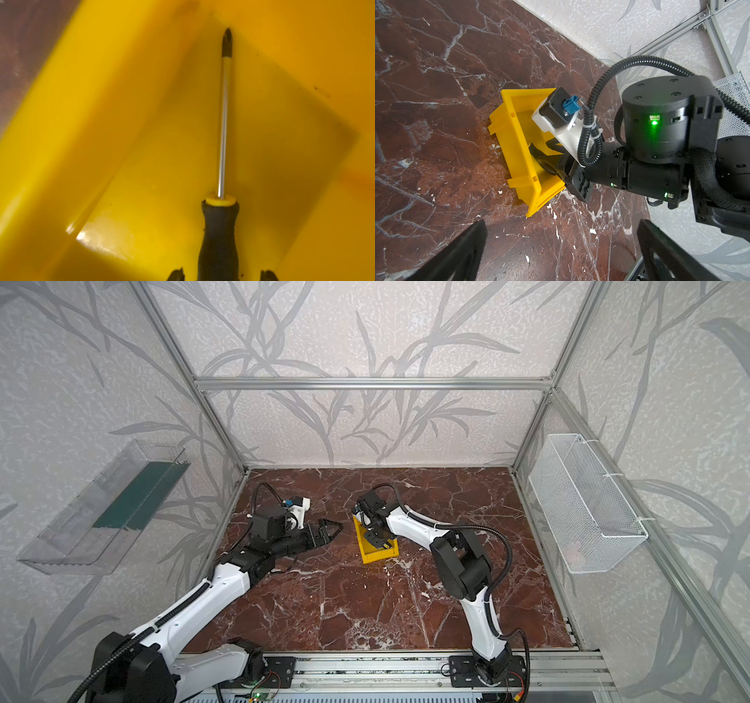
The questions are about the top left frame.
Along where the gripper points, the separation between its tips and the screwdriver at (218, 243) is 18 mm.
